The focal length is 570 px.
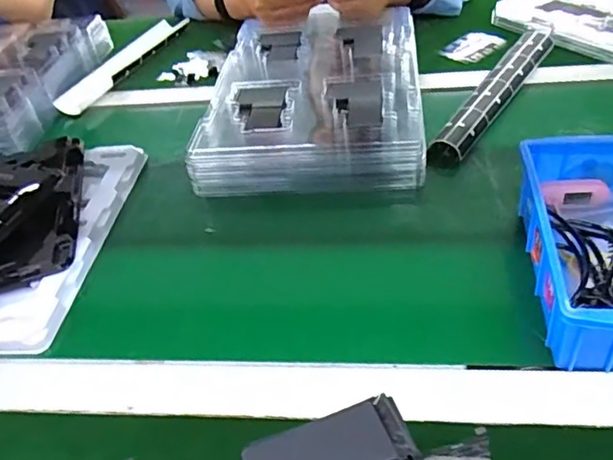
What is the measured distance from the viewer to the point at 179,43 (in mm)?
894

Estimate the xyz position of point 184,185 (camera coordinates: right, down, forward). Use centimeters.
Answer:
(-13.2, -4.8, 61.9)

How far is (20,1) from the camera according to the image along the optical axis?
3.203ft

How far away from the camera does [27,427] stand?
39.5 centimetres

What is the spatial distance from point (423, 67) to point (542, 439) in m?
0.542

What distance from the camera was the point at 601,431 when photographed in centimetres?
34.0

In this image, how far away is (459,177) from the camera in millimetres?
568

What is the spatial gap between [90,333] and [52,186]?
0.486 feet

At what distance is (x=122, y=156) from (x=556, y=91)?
50.9cm

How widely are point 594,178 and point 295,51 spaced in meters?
0.385

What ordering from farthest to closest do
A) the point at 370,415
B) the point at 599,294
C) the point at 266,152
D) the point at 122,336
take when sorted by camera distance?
the point at 266,152 → the point at 122,336 → the point at 599,294 → the point at 370,415

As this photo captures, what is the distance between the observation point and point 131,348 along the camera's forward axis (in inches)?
21.02

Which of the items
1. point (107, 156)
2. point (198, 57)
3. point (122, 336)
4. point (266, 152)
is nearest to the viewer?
point (122, 336)

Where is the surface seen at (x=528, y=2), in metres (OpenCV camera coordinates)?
(0.324, -0.331, 0.825)

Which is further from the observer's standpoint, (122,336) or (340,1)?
(340,1)

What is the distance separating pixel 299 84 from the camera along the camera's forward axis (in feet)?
2.097

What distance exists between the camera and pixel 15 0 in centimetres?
97.6

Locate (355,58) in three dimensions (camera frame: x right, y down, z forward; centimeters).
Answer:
(6.1, -21.2, 70.7)

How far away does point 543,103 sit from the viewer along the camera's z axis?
65.5cm

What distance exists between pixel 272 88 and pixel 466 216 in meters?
0.264

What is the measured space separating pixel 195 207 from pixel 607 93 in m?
0.487

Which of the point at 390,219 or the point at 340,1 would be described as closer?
the point at 390,219
